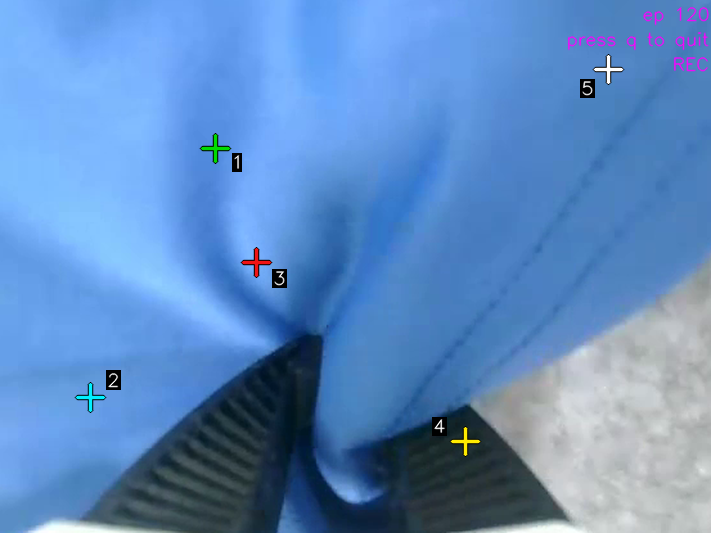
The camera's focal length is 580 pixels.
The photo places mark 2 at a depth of 5 inches.
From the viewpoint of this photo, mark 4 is 4 inches away.
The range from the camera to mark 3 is 5 inches.
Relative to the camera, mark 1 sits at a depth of 4 inches.
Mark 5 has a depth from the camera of 4 inches.
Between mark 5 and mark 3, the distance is 3 inches.
